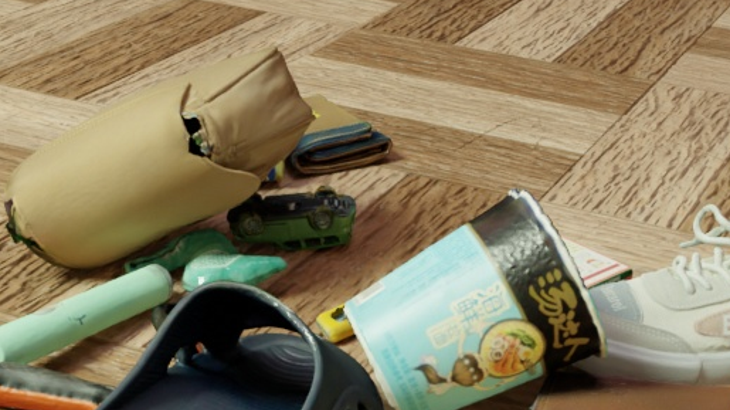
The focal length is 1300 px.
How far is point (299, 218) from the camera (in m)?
0.90
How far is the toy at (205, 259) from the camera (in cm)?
86.7
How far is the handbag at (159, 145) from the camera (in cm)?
86.6
